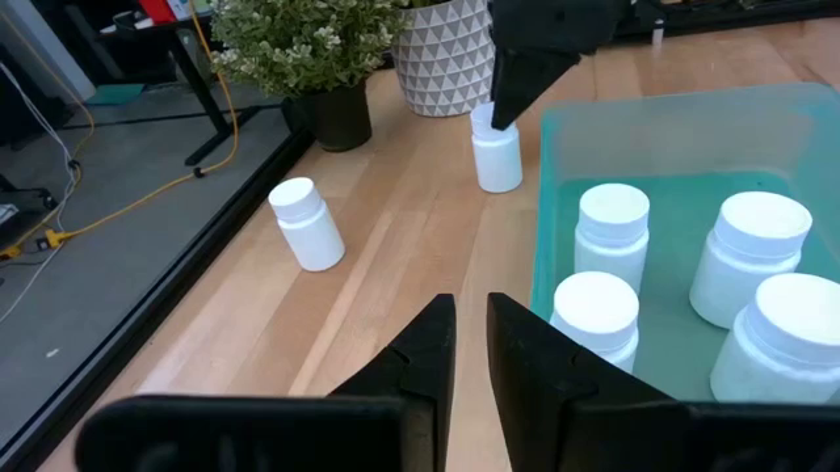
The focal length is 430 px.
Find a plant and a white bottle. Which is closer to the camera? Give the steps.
Plant: at (305, 45), depth ≈ 38.3 cm
White bottle: at (305, 220), depth ≈ 32.7 cm
Depths: 32.7 < 38.3
Answer: white bottle
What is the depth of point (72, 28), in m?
3.801
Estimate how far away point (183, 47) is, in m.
2.730
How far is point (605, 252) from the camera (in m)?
0.250
